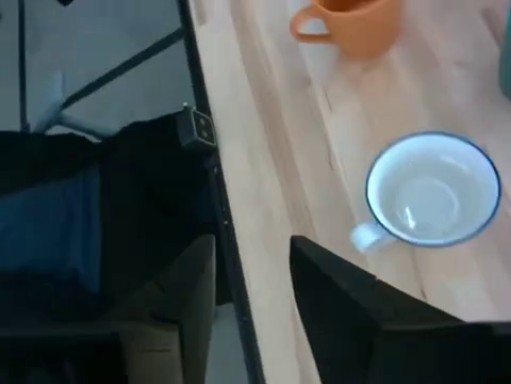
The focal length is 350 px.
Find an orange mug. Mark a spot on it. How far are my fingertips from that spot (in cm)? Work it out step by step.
Where the fingertips would meet: pixel (261, 250), depth ≈ 10.9 cm
Orange mug: pixel (363, 21), depth ≈ 31.8 cm
Ahead = object depth − fingertip depth = 31.8 − 10.9 = 20.9 cm
Right of the fingertips ≈ 11.5 cm
Down from the fingertips ≈ -17.6 cm
Total distance = √(ahead² + right² + down²) = √(20.9² + 11.5² + (-17.6)²) = 29.6 cm
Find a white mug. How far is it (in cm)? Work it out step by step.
Position in the image: (434, 185)
Opposite edges: (420, 133), (428, 246)
Size in pixels = √((428 − 420)² + (246 − 133)²) = 113 px
Physical size ≈ 8.2 cm
Distance from the camera = focal length × physical size / size in pixels = 350 × 8.2 / 113 = 25.4 cm
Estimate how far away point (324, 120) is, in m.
0.40
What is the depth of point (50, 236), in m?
0.64
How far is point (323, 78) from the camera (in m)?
0.41
